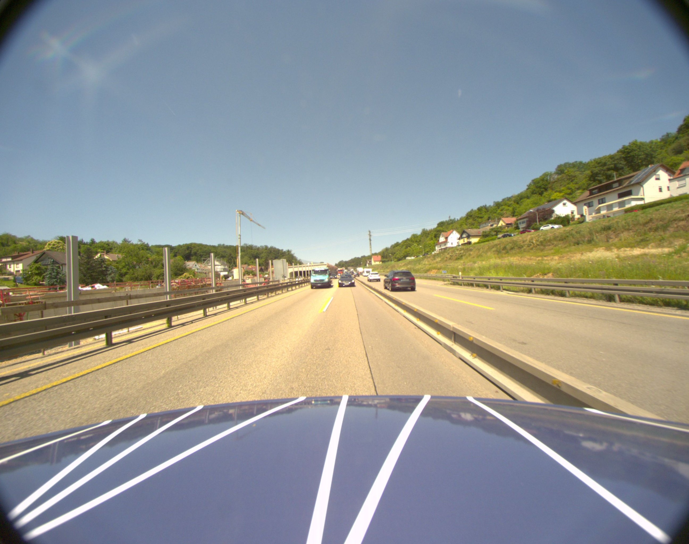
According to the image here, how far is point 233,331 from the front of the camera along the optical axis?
24.7 ft

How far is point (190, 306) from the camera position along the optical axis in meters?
10.2

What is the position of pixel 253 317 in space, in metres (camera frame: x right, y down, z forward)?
(-3.76, 1.75, 9.83)

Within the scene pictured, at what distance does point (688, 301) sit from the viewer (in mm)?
6932

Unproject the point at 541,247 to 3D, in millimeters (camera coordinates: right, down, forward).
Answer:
(37337, -5223, 46301)

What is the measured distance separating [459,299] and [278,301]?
1051 cm

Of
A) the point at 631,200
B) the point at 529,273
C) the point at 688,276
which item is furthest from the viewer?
the point at 631,200

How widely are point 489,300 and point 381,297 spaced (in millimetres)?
5483

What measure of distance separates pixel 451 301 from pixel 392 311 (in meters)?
4.25

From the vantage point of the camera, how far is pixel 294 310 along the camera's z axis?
1125 centimetres

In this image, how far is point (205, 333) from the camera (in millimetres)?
7426

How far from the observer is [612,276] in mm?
12783

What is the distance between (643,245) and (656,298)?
115ft

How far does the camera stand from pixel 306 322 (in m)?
8.46

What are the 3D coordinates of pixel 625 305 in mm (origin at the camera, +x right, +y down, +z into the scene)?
(10304, 1116, 8904)

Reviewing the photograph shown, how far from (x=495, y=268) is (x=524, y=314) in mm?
23920

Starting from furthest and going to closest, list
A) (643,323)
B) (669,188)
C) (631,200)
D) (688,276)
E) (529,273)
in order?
1. (631,200)
2. (669,188)
3. (529,273)
4. (688,276)
5. (643,323)

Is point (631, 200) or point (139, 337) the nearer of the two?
point (139, 337)

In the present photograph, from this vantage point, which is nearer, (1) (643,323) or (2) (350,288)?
(1) (643,323)

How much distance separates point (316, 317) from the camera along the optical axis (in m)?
9.38

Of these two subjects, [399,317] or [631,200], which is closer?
[399,317]

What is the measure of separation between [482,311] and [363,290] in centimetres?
1235

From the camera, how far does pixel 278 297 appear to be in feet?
59.8
